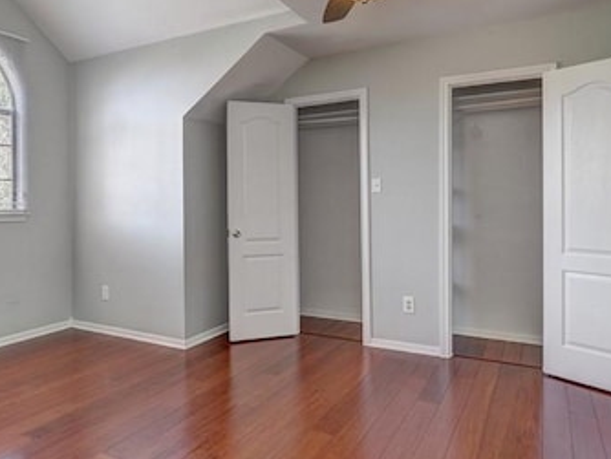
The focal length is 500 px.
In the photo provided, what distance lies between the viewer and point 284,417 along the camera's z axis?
111 inches

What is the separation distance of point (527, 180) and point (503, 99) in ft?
2.20

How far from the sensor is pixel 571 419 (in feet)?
9.80

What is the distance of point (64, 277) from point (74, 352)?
91 centimetres

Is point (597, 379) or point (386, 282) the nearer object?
point (597, 379)

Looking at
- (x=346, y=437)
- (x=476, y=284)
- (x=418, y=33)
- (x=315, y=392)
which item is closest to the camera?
(x=346, y=437)

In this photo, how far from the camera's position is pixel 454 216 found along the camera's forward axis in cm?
459

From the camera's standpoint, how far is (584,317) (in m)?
3.48

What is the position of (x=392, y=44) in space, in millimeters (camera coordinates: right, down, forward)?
(643, -1446, 4000)

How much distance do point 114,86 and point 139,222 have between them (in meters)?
1.24

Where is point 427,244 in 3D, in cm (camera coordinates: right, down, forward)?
(87, 10, 401)

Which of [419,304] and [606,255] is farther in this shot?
[419,304]

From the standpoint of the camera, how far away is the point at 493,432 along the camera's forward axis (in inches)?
109

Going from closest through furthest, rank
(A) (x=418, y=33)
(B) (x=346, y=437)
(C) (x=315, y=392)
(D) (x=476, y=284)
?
(B) (x=346, y=437), (C) (x=315, y=392), (A) (x=418, y=33), (D) (x=476, y=284)

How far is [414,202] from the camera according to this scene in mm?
4023

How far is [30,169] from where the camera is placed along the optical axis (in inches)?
157

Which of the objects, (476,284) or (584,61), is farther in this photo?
(476,284)

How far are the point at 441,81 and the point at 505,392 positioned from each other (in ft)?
7.04

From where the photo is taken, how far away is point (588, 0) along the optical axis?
3.38m

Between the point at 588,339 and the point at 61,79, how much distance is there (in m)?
4.50

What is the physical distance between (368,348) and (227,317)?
1.27 meters

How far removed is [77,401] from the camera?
287 centimetres

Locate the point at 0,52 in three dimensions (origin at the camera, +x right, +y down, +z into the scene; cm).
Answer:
(-250, -146, 372)
